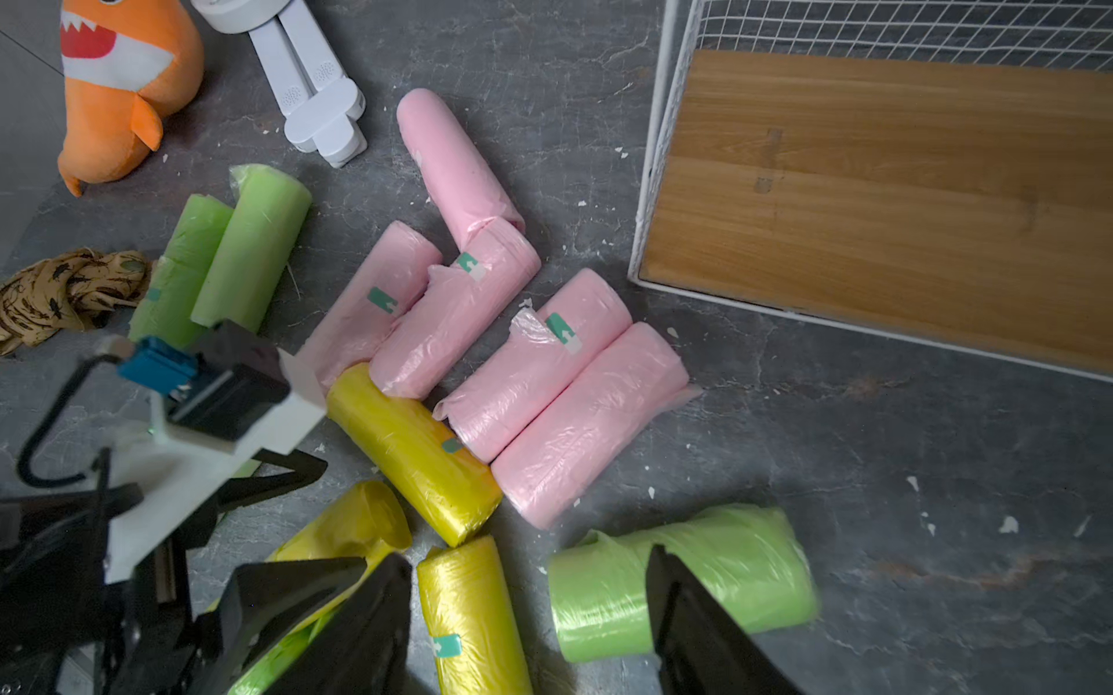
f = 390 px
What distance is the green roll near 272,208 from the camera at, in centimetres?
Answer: roughly 32.5 centimetres
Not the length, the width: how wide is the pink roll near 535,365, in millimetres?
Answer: roughly 47 millimetres
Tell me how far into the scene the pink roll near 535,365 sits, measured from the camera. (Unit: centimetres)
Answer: roughly 24.2 centimetres
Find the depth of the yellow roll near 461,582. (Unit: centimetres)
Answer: roughly 22.5 centimetres
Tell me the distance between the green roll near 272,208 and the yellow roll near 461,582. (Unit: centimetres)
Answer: roughly 31.0 centimetres
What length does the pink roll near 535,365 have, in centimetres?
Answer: roughly 13.0 centimetres
